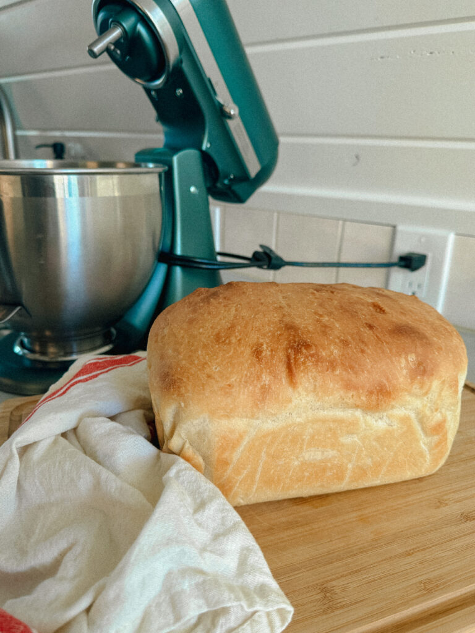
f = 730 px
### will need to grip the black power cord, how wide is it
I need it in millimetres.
roughly 9 millimeters

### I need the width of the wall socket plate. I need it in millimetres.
roughly 77 millimeters

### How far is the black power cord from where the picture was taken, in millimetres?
roughly 881 millimeters

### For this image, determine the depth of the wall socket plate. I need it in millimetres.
roughly 918 millimeters

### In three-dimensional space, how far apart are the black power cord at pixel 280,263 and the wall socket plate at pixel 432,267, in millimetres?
roughly 198 millimeters

